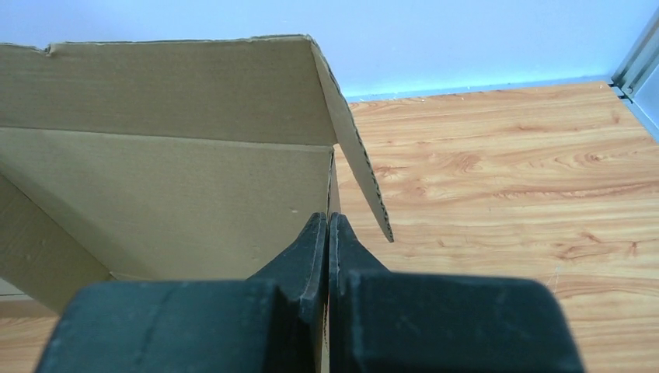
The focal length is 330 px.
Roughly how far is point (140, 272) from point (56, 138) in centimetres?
16.3

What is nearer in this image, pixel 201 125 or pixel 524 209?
pixel 201 125

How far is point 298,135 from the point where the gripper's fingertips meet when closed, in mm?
41

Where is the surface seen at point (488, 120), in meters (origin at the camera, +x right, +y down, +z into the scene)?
(0.239, -0.095, 0.488)

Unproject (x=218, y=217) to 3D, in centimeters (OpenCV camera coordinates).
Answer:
(-6.9, 2.2, 21.6)

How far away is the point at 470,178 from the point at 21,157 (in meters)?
0.438

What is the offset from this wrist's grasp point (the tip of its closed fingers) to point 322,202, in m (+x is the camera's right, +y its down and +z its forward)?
(0.004, -0.008, 0.032)

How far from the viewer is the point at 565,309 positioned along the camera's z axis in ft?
1.053

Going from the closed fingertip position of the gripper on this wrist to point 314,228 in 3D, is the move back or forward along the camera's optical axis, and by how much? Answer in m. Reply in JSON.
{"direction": "back", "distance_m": 0.025}

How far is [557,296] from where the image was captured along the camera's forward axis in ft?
1.079

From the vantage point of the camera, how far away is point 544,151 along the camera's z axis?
44.1 centimetres

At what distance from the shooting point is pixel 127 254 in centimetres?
28.6

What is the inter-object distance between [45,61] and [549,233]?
44.8cm

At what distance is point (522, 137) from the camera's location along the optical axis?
1.509ft

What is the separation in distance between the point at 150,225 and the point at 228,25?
347 millimetres

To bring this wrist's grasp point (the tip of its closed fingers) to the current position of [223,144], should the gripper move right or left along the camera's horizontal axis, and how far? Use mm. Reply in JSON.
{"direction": "left", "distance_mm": 45}

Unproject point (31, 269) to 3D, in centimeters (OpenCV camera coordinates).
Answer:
(-22.6, 6.5, 25.3)

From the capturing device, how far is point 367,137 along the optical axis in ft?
1.613

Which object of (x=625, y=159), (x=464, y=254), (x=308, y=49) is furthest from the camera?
(x=625, y=159)

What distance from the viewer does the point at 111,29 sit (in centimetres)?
47.4

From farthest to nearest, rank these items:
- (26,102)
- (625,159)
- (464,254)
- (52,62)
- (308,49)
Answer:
(625,159)
(464,254)
(26,102)
(52,62)
(308,49)

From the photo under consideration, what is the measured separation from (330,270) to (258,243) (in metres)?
0.151

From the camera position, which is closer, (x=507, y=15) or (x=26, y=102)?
(x=26, y=102)

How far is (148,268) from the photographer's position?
30.0 cm

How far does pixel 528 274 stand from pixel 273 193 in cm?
30.3

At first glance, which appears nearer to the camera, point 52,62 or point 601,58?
point 52,62

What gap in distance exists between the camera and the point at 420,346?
0.099 ft
